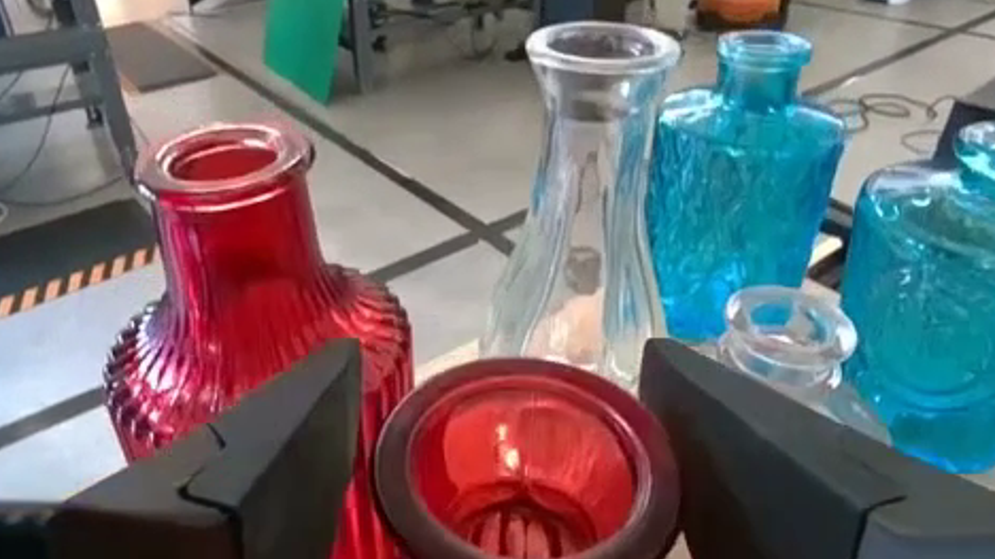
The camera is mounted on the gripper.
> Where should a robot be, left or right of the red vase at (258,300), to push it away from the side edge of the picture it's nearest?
left
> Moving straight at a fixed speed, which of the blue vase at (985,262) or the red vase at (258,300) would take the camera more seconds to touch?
the blue vase
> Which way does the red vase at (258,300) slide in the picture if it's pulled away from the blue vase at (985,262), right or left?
left
